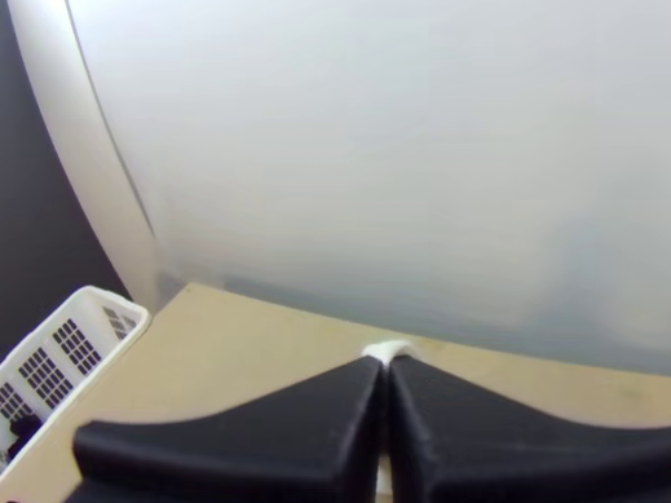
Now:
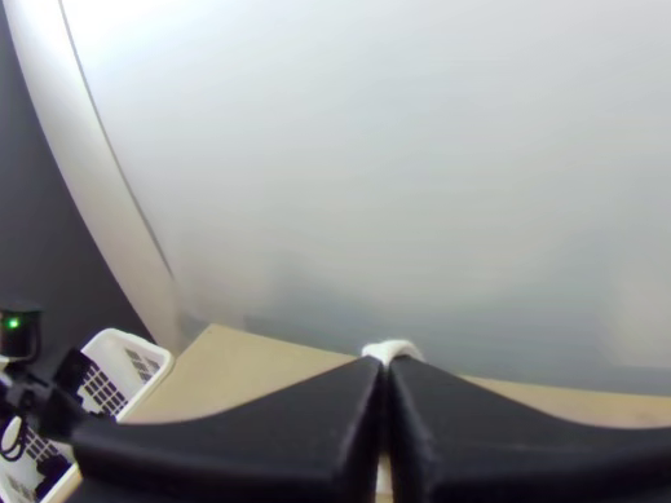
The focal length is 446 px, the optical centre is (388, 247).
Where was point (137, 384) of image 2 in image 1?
[113, 343]
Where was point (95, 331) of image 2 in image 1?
[72, 289]
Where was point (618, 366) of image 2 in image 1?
[604, 343]
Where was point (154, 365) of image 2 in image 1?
[131, 323]
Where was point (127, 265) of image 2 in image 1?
[109, 223]
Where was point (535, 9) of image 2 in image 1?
out of view
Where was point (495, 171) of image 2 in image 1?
[490, 134]
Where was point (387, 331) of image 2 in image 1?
[369, 296]
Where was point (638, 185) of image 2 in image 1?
[635, 157]
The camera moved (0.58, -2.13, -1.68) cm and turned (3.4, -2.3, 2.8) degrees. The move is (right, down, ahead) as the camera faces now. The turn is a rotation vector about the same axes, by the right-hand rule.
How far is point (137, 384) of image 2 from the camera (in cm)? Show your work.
In image 1: (113, 343)
Lens distortion: too large to triangulate
Depth by eye ≈ 109.7 cm
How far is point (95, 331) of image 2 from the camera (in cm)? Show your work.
In image 1: (72, 289)
Lens distortion: too large to triangulate
Depth by eye ≈ 152.5 cm
